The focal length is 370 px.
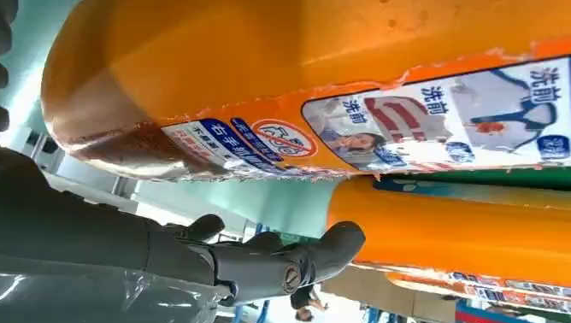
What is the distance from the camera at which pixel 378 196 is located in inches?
10.98

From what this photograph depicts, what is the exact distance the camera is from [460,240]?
242 millimetres

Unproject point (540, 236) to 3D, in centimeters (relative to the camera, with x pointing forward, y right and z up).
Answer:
(21.7, 14.4, -4.2)

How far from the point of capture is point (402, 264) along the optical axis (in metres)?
0.276

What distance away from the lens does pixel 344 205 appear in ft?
0.952

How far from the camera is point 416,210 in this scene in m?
0.259

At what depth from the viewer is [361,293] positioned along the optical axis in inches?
30.39

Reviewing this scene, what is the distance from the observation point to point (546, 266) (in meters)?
0.219

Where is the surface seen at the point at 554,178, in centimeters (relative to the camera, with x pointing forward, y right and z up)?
(23.4, 16.3, -1.0)

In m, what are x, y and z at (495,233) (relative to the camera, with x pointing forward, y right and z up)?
(0.230, 0.126, -0.043)

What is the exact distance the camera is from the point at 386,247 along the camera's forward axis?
0.273 metres

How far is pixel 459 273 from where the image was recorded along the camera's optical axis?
0.829 feet
